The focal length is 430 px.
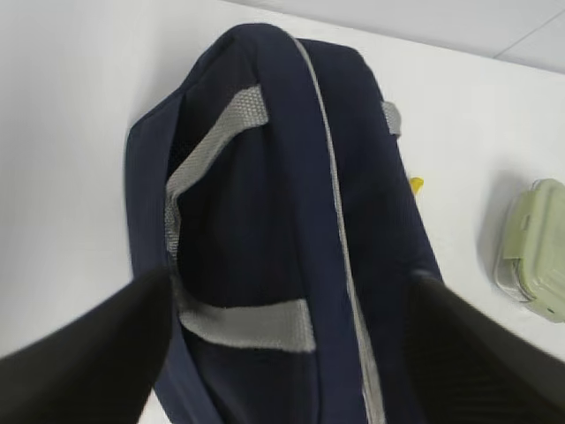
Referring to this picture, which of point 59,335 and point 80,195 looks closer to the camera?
point 59,335

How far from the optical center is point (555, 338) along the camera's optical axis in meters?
0.511

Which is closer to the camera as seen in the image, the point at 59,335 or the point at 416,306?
the point at 59,335

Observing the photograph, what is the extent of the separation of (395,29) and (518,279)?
333 mm

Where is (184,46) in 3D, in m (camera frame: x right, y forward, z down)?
(-0.098, 0.435, -0.150)

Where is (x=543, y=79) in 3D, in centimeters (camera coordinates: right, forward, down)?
(37.1, 62.3, -16.8)

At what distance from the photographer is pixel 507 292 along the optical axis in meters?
0.481

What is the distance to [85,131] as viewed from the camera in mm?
379

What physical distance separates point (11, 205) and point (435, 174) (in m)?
0.426

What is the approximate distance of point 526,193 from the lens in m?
0.485

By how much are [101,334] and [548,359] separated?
3.16 inches

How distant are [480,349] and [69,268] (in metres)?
0.339

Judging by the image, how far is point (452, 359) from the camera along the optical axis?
3.56 inches

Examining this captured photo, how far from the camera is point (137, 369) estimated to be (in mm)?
96

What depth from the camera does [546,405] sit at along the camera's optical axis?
0.200 feet

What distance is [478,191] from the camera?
525 mm

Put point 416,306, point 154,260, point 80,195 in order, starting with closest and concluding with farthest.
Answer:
point 416,306 < point 154,260 < point 80,195

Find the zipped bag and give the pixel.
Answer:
(266, 230)
